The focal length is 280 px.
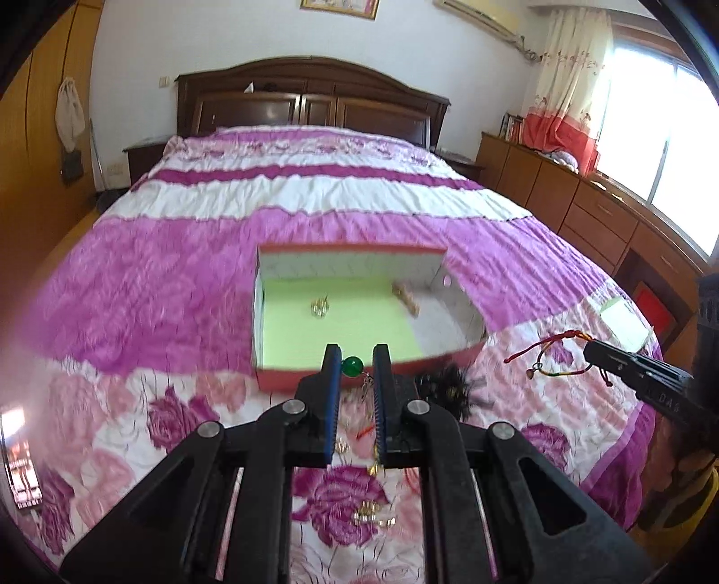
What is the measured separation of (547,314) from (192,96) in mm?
2217

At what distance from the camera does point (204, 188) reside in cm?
68.1

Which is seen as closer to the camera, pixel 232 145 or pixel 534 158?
pixel 232 145

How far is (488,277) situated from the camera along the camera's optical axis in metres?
0.50

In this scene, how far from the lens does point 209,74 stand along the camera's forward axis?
1260 millimetres

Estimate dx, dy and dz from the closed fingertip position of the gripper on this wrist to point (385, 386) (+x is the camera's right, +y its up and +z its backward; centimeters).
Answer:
(1.0, 0.2, 4.3)

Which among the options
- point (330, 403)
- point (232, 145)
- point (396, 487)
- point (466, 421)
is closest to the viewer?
point (330, 403)

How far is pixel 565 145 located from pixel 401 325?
2.17 meters

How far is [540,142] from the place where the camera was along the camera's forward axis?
5.187 feet

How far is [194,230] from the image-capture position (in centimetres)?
49.1

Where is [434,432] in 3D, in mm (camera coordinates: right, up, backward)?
(21, -38, -62)

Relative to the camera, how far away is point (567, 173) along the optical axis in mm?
1327

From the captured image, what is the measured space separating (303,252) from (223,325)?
14.0 centimetres

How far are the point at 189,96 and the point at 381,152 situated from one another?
1.42 metres

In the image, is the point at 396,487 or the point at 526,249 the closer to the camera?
the point at 396,487

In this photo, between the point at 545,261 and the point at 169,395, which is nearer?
the point at 169,395

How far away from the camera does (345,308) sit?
0.38 meters

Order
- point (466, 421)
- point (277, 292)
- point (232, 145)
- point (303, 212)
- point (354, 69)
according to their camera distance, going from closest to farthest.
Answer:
point (466, 421) → point (277, 292) → point (303, 212) → point (232, 145) → point (354, 69)

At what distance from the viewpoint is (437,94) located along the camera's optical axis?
1767mm

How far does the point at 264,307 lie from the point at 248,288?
0.04 metres

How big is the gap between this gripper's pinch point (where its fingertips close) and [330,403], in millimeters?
52

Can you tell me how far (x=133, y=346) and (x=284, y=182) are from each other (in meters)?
0.62

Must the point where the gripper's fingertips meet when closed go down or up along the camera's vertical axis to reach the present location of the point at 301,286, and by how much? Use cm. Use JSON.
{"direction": "up", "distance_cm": 3.5}

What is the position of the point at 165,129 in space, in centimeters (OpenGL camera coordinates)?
(-138.9, 115.0, -141.5)

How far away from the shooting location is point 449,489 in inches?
1.71

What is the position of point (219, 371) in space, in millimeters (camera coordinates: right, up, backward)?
(-148, -92, -265)

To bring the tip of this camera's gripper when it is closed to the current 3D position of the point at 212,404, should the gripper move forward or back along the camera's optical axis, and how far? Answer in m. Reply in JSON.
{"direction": "forward", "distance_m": 0.102}
